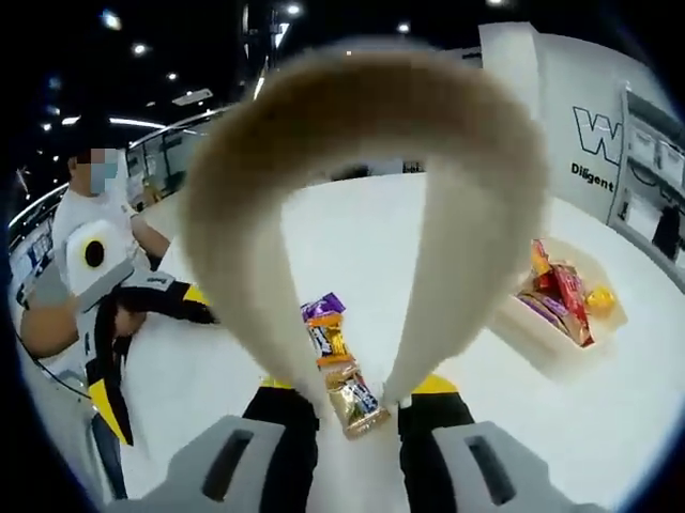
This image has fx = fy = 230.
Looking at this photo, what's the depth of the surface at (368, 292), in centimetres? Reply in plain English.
The surface at (368, 292) has a depth from the camera of 21.4 centimetres.
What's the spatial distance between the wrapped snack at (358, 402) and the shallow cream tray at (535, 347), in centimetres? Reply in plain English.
The actual distance between the wrapped snack at (358, 402) and the shallow cream tray at (535, 347) is close to 15.7 centimetres.
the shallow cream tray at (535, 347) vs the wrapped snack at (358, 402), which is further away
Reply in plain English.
Between the shallow cream tray at (535, 347) and the wrapped snack at (358, 402), the greater distance from the camera belongs to the shallow cream tray.
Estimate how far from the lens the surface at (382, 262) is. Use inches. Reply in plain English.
Measured from the camera, the surface at (382, 262) is 10.0 inches away.
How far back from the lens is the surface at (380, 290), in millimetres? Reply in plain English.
From the lens, the surface at (380, 290) is about 215 millimetres away.
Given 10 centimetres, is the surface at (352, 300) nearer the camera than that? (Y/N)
N
